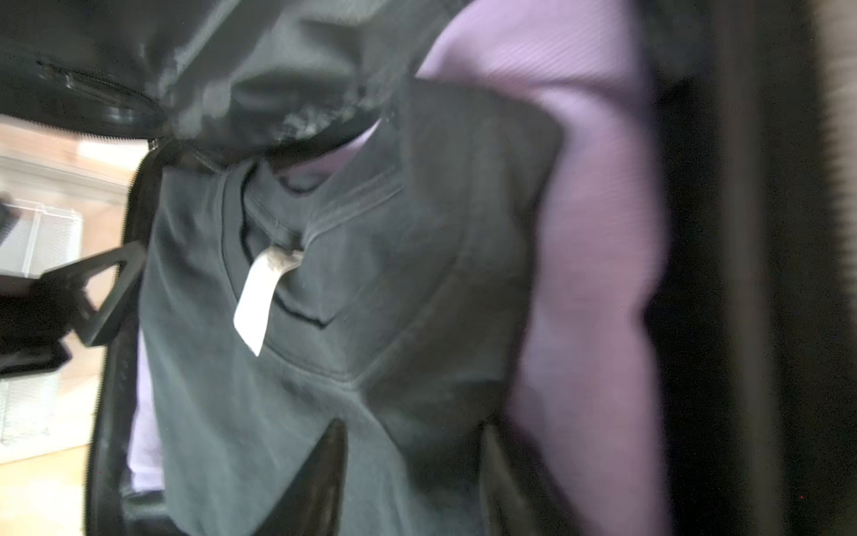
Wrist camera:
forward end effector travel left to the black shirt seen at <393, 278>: 2.3 cm.
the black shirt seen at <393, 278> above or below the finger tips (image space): Above.
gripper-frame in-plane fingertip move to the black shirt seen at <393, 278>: Left by 0.3 cm / up by 4.0 cm.
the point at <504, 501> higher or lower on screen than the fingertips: Lower.
